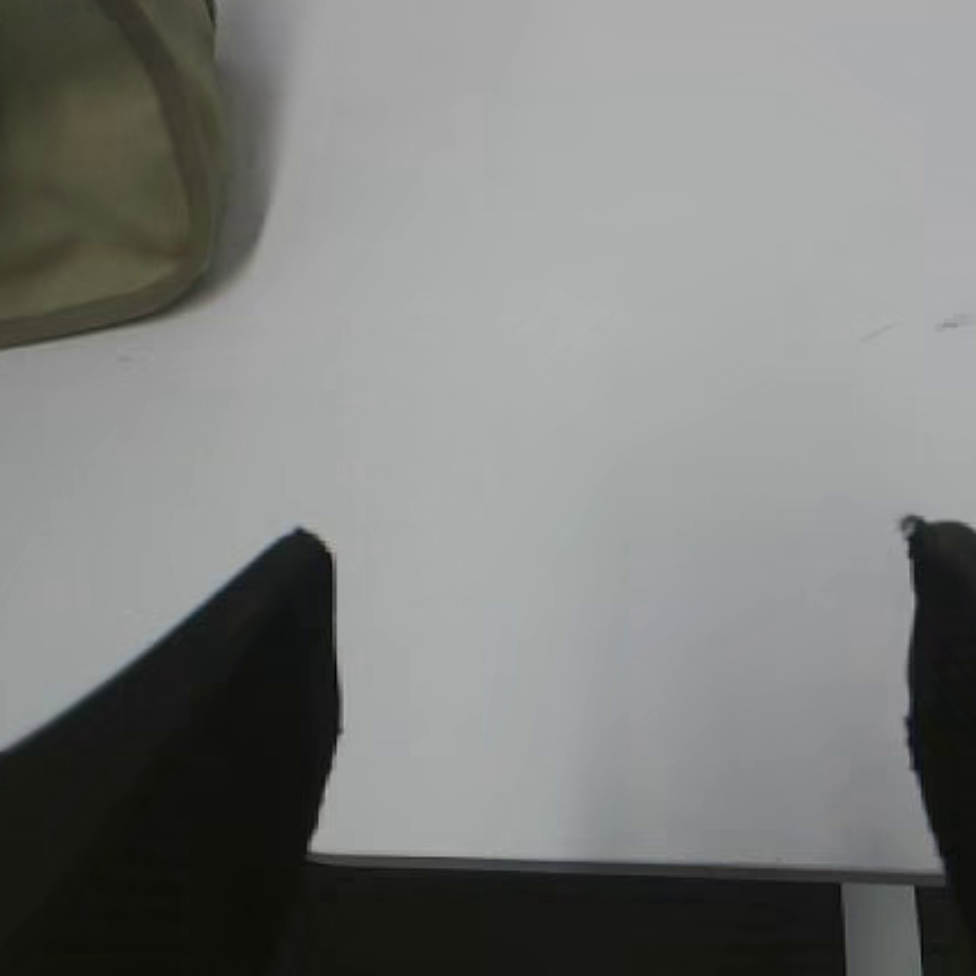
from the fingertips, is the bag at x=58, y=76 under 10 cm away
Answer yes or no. no
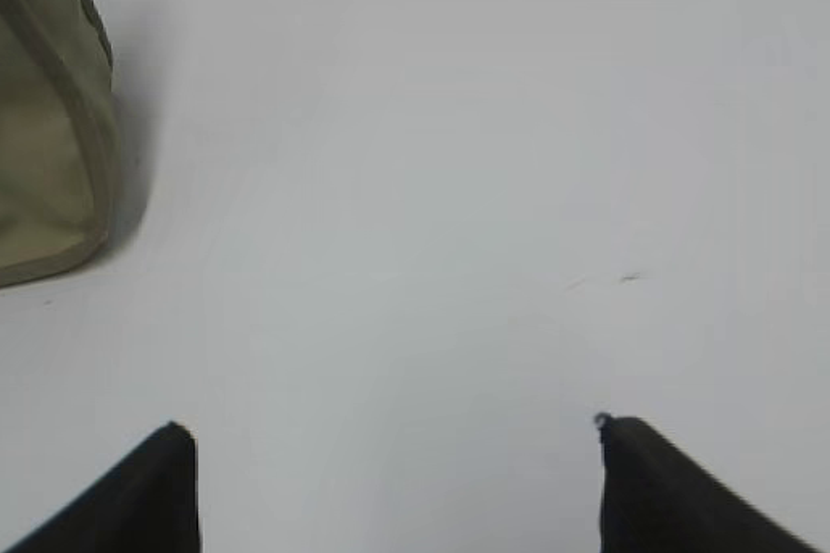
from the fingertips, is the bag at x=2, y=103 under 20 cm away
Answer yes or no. no
